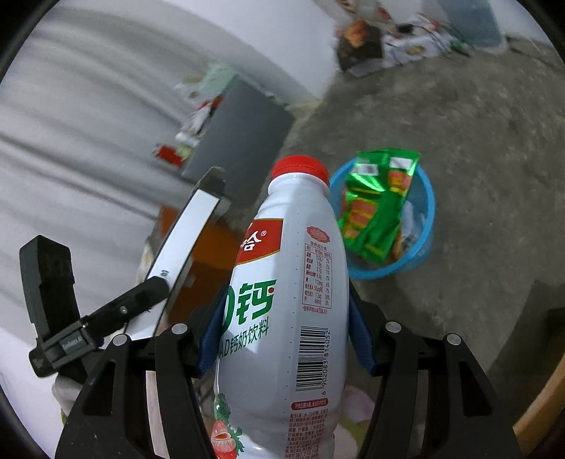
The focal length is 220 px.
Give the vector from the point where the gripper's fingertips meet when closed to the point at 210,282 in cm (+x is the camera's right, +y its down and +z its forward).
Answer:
(-28.1, 14.2, 60.1)

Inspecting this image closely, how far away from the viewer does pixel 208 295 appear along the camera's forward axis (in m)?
0.744

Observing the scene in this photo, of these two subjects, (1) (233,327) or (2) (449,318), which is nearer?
(1) (233,327)

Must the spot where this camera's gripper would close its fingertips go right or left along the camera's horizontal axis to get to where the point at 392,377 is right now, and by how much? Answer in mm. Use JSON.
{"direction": "right", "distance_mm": 30}

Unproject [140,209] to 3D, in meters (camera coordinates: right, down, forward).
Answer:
(-0.780, -0.120, 0.950)

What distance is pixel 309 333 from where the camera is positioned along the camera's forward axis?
77 millimetres

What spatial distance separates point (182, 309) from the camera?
69.5 cm

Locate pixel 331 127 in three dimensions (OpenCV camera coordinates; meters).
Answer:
(0.181, -0.448, 0.840)

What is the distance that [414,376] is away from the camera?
0.048 metres

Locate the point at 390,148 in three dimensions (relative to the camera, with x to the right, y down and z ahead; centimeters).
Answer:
(32.8, -27.3, 60.9)

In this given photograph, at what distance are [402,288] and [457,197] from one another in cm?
27.7

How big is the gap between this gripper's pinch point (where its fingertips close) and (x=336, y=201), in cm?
37.9

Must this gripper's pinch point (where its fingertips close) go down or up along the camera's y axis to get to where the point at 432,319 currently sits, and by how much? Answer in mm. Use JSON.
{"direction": "down", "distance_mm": 166}

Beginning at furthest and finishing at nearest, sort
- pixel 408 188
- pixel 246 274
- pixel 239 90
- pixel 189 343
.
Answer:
1. pixel 239 90
2. pixel 408 188
3. pixel 246 274
4. pixel 189 343

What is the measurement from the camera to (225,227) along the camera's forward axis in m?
1.167

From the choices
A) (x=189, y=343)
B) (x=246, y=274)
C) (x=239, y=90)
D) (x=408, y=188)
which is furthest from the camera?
(x=239, y=90)

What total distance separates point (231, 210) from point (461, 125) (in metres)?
1.197

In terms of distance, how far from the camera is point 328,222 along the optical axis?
0.110m

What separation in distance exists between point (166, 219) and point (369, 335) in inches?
35.60

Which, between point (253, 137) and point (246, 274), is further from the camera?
point (253, 137)

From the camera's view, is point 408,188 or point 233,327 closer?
point 233,327

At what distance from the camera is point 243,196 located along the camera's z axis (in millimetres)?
1060

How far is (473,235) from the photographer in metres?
0.376

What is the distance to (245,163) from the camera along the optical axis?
100.8cm

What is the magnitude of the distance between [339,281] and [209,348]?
0.205 feet

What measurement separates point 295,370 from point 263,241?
0.057m

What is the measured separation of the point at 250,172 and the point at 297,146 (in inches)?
10.43
